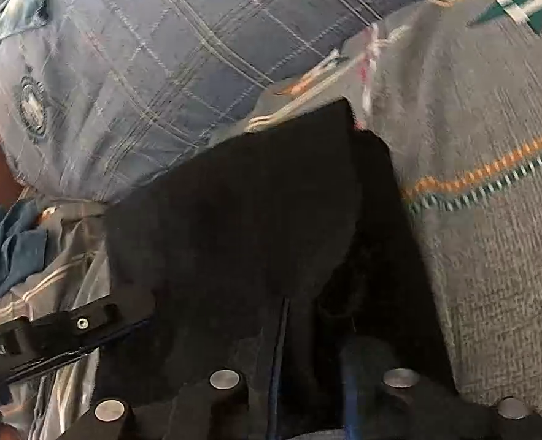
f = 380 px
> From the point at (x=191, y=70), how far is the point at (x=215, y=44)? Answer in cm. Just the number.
5.1
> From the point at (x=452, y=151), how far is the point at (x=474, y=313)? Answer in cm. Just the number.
7.8
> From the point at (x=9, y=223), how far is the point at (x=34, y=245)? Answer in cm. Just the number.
11.5
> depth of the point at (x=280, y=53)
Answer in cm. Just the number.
40.8
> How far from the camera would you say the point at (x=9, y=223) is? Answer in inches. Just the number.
25.7
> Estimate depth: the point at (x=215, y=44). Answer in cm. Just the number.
42.0
